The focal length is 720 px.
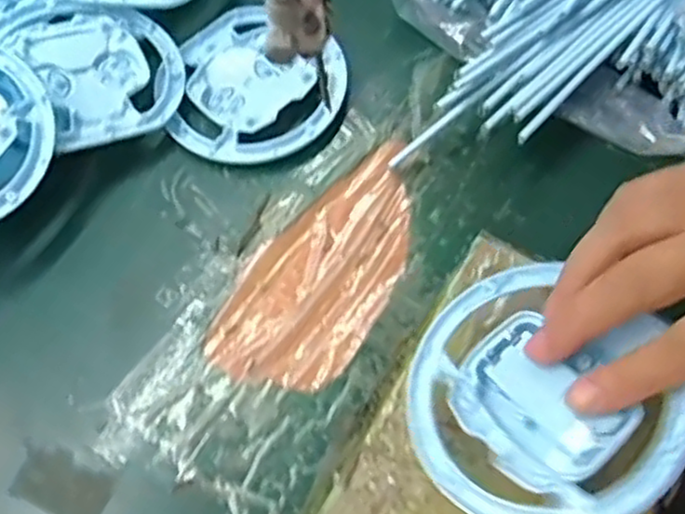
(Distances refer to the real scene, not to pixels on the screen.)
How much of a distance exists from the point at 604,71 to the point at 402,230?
14.0cm

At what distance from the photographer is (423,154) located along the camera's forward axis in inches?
15.46

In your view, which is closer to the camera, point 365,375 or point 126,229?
point 365,375

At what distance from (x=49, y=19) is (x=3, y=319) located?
0.17 m

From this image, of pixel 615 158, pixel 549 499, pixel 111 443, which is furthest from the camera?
pixel 615 158

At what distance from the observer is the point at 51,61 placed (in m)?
0.39

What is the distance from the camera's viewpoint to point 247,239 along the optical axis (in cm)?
37.6

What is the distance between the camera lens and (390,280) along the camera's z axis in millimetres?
362

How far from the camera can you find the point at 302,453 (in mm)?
329

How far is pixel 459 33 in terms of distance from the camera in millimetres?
398

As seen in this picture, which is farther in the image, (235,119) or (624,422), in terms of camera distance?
(235,119)

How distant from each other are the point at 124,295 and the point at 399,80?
0.633 feet

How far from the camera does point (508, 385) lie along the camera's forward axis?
286 millimetres

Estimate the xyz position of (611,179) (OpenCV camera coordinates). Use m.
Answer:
(0.142, -0.041, 0.376)

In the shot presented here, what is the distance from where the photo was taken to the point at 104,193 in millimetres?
407

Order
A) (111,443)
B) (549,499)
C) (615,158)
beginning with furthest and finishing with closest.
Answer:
(615,158)
(111,443)
(549,499)

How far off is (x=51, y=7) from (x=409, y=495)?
32.2 cm

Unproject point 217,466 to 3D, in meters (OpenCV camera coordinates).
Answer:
(-0.056, 0.095, 0.327)

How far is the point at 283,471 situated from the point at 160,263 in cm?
12.4

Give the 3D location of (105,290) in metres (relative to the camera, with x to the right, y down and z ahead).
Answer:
(-0.122, 0.018, 0.377)

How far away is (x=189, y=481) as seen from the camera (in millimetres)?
325

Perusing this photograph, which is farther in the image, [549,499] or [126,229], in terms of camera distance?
[126,229]

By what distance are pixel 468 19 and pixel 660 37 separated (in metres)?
0.10
